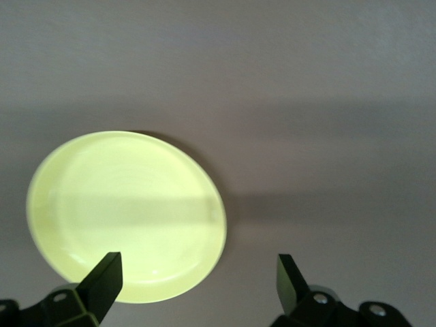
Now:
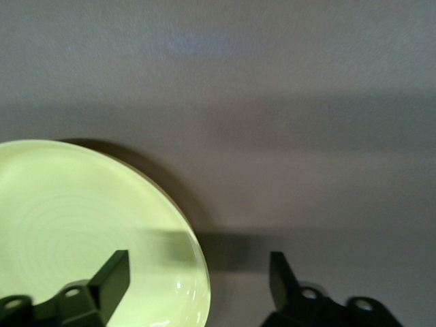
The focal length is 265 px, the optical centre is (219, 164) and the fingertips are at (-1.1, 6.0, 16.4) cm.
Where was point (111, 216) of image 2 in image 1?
[157, 184]
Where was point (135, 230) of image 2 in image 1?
[175, 194]
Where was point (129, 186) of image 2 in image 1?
[173, 163]
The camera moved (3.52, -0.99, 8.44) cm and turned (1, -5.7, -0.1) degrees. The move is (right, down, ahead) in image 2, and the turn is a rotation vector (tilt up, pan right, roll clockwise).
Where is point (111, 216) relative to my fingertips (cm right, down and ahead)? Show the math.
Same point in image 1: (157, 184)
Lens distortion: small
With the camera's turn undone = (157, 184) rotated by (-1, 5.7, 0.1) degrees = (184, 188)
Disparity in x = 184 − 111 = 73 px
Pixels from centre = 184 − 219 = -35 px
Depth = (focal length × move right − pixels from centre × move ahead) ÷ disparity = (265 × 3.52 − (-35) × 8.44) ÷ 73 = (932.8 − (-295.4)) ÷ 73 = 1228.2 ÷ 73 = 16.8 cm
Right of the camera = (x − centre x) × depth ÷ focal length = (111 − 219) × 16.8 ÷ 265 = -6.8 cm
Down from the camera = (y − centre y) × depth ÷ focal length = (216 − 164) × 16.8 ÷ 265 = 3.3 cm
Offset = (right, down, depth) − fingertips = (-6.8, 3.3, 16.8) − (-1.1, 6.0, 16.4) = (-5.7, -2.7, 0.4) cm
Between the fingers? no
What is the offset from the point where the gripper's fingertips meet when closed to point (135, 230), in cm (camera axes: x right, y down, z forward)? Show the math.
Same point in image 1: (175, 194)
Lens distortion: small
With the camera's turn undone = (175, 194) rotated by (-1, 5.7, 0.1) degrees = (202, 198)
Disparity in x = 202 − 135 = 67 px
Pixels from centre = 202 − 219 = -17 px
Depth = (focal length × move right − pixels from centre × move ahead) ÷ disparity = (265 × 3.52 − (-17) × 8.44) ÷ 67 = (932.8 − (-143.48)) ÷ 67 = 1076.28 ÷ 67 = 16.1 cm
Right of the camera = (x − centre x) × depth ÷ focal length = (135 − 219) × 16.1 ÷ 265 = -5.1 cm
Down from the camera = (y − centre y) × depth ÷ focal length = (230 − 164) × 16.1 ÷ 265 = 4.0 cm
Offset = (right, down, depth) − fingertips = (-5.1, 4.0, 16.1) − (-1.1, 6.0, 16.4) = (-4.0, -2.0, -0.3) cm
Between the fingers? no
